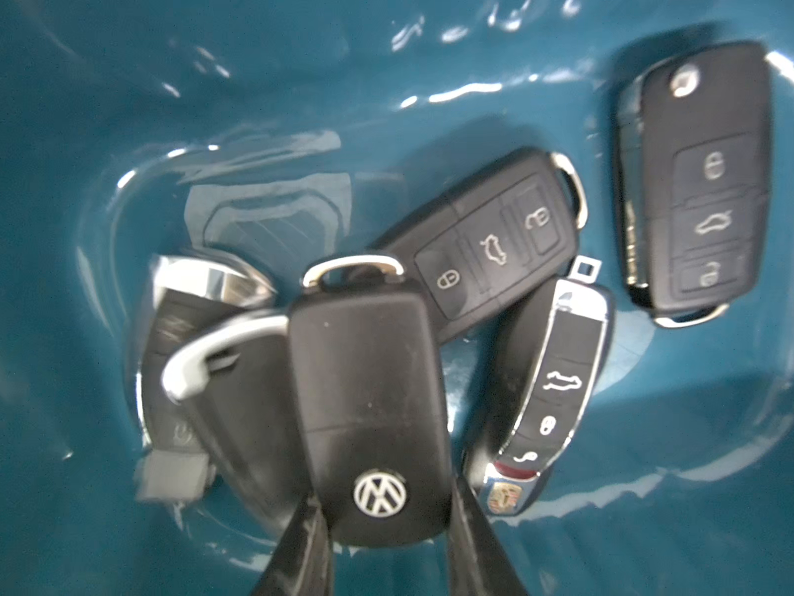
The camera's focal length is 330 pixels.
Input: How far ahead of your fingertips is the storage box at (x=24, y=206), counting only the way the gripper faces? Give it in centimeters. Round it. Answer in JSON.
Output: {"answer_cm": 1}
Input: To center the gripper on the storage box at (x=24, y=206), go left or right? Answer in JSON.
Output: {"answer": "left"}
